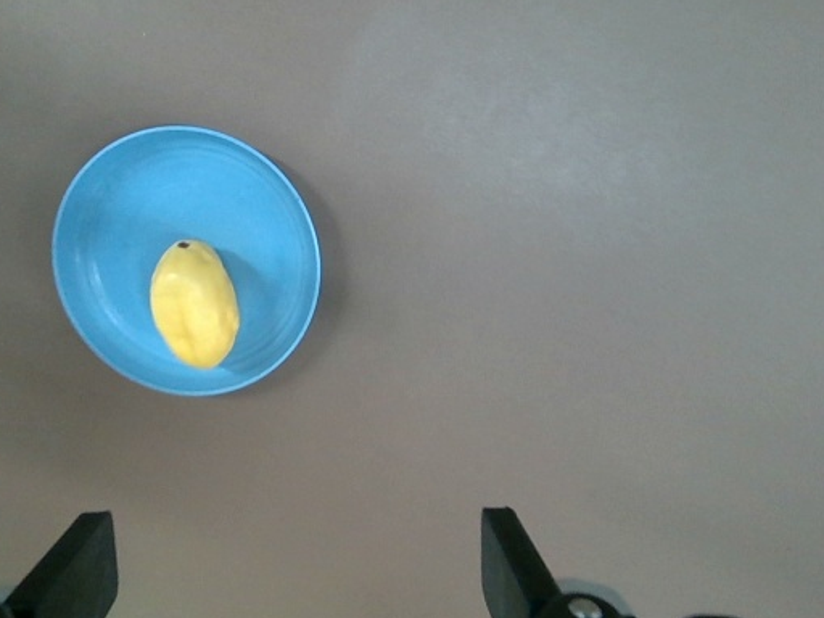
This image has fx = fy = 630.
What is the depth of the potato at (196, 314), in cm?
43.0
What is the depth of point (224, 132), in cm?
44.2
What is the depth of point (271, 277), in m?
0.460
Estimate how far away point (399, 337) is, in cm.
46.6
